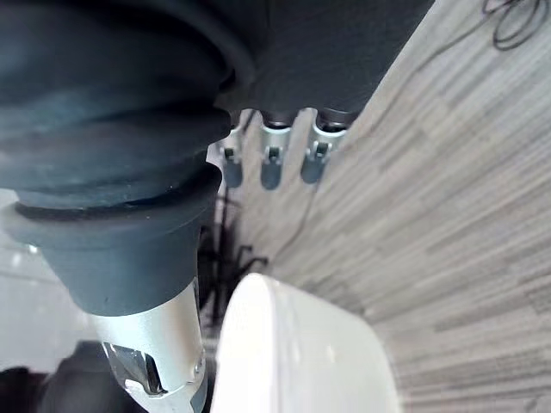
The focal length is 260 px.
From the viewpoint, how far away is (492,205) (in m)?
0.552

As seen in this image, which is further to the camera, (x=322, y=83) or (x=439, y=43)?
(x=439, y=43)

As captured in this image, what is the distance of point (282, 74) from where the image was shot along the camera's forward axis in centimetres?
7.7

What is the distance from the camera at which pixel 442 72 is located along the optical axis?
73.5 cm

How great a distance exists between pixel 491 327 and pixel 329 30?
0.660 m

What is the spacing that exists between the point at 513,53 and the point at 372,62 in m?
0.787

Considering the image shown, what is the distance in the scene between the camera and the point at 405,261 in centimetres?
70.6

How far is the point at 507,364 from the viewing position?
1.519 feet

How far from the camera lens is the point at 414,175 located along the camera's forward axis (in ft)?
2.453

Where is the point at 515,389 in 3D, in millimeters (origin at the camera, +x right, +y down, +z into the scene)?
(431, 301, 442)

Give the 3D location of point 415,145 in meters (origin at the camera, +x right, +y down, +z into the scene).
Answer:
(0.434, -0.209, 0.769)

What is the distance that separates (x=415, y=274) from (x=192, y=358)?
2.298 ft

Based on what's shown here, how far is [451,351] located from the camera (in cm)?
55.3

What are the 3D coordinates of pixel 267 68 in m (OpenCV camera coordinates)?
(0.000, -0.042, 0.074)

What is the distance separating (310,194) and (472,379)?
0.949 meters

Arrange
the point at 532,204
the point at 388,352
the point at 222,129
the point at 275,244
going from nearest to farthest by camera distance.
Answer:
the point at 222,129 → the point at 532,204 → the point at 388,352 → the point at 275,244

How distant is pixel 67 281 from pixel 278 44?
0.266 feet

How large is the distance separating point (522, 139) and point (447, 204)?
7.44 inches

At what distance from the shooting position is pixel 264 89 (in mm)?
83

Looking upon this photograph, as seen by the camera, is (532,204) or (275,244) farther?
(275,244)

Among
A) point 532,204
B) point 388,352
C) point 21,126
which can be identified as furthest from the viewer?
point 388,352

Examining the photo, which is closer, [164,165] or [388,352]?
[164,165]

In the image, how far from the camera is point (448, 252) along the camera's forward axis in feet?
2.008
